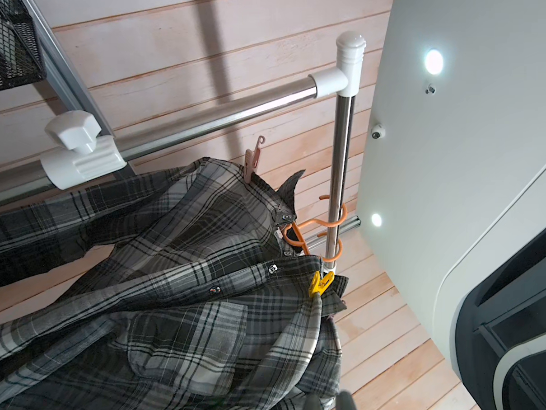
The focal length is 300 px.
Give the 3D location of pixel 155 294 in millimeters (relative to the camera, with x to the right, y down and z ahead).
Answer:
(-127, 95, 362)

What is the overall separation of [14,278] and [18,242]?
6.5 cm

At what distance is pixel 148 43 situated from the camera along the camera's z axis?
0.474m

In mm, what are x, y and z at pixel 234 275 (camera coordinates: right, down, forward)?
(-46, 86, 400)

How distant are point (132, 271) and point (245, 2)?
1.289 ft

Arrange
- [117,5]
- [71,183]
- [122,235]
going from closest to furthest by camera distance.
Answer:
1. [71,183]
2. [117,5]
3. [122,235]

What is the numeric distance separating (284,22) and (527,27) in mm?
1192

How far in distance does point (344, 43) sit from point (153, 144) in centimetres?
19.4

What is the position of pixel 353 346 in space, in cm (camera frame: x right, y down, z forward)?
(23.8, 38.8, 83.8)

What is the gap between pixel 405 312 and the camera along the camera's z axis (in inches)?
34.51

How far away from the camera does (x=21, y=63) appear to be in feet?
0.995

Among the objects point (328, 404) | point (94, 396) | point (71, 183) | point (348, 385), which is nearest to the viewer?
point (328, 404)

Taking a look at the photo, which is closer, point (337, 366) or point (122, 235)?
point (337, 366)

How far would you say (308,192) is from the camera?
868 mm

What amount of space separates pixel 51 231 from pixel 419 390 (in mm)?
879

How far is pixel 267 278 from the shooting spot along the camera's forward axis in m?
0.422

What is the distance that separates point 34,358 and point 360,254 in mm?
837

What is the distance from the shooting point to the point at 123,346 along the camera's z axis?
0.344 metres

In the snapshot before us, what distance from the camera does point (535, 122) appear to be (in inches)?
45.11

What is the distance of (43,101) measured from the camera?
0.476m

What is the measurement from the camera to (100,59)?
1.525 ft

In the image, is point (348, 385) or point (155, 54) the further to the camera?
point (348, 385)

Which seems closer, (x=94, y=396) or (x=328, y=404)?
(x=328, y=404)
